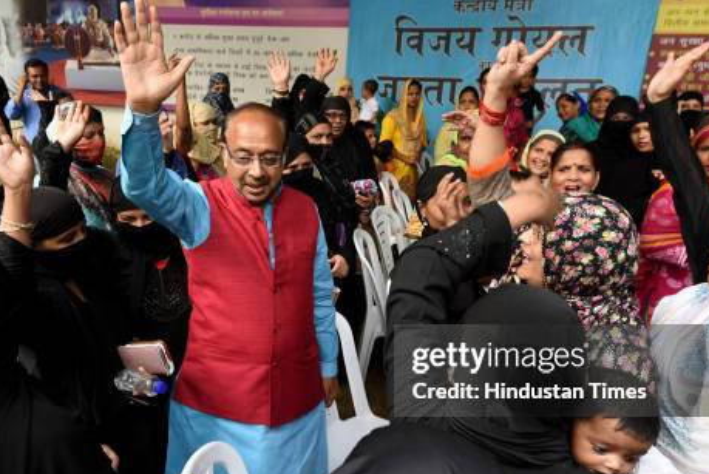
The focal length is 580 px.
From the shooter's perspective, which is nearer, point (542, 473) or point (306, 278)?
point (542, 473)

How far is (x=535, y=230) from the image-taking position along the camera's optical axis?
5.79ft

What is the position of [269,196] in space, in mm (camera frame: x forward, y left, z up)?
(1754, 262, 122)

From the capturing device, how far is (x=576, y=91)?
7.03 meters

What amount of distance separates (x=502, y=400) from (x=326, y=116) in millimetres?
3250

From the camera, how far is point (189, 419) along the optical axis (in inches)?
72.3

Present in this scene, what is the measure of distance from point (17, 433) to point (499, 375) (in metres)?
1.09

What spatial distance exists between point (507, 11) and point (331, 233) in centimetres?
514

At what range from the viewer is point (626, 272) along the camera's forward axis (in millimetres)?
1899

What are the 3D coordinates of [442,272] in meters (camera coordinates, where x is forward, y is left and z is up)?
(1.34, -0.20, -0.08)

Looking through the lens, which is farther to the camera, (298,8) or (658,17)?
(298,8)

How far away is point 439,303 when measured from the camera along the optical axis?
134cm

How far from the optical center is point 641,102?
6.77 meters

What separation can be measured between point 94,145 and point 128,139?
53.8 inches

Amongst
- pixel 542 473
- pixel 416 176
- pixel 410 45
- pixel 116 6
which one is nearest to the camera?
pixel 542 473

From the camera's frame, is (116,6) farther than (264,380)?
Yes

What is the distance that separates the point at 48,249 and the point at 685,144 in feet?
7.06

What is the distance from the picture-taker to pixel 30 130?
4.88 meters

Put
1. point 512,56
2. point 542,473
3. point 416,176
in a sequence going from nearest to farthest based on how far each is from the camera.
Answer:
point 542,473 → point 512,56 → point 416,176

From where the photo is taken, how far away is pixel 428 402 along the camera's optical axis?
1.35 m

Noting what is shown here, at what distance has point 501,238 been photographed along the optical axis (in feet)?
4.46

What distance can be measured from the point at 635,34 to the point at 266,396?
658 centimetres

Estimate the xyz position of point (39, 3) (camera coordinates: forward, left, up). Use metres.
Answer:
(9.31, 5.20, 3.84)
